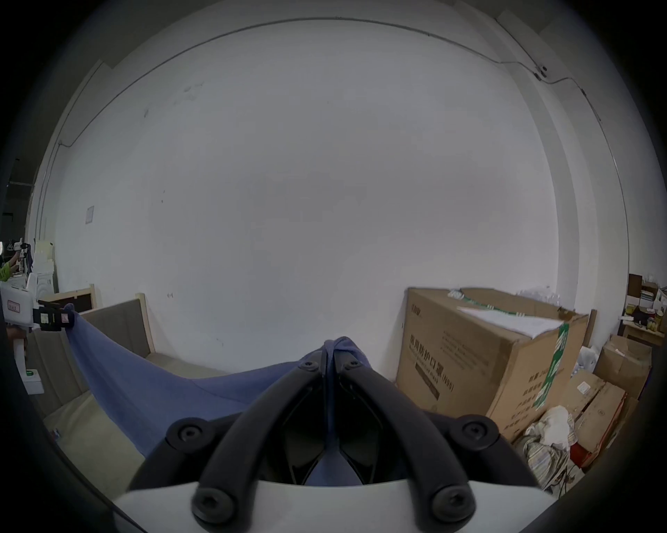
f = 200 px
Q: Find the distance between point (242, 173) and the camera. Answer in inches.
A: About 32.5 inches.
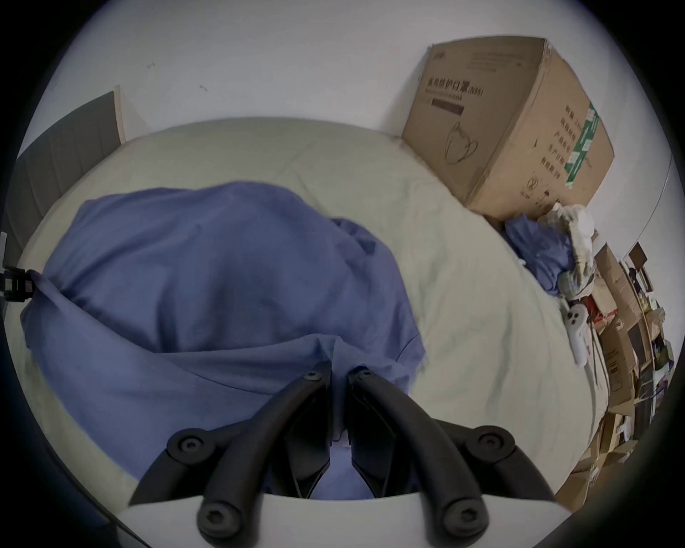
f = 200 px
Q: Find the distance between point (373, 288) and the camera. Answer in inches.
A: About 6.7 inches.
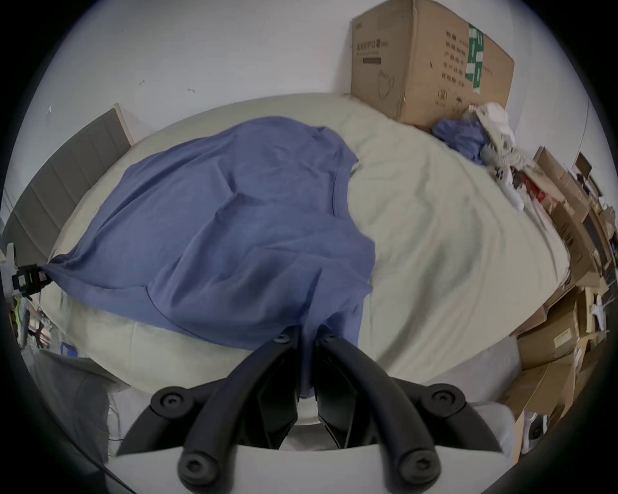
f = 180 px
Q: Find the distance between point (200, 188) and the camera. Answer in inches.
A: About 9.3 inches.
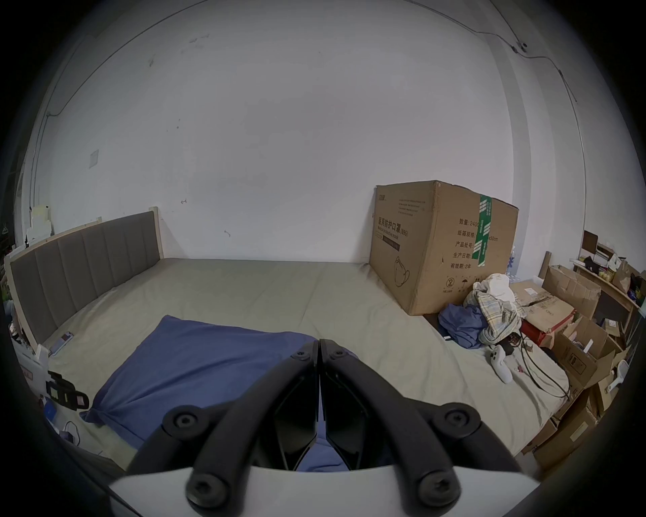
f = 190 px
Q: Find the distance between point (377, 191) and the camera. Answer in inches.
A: About 42.5 inches.
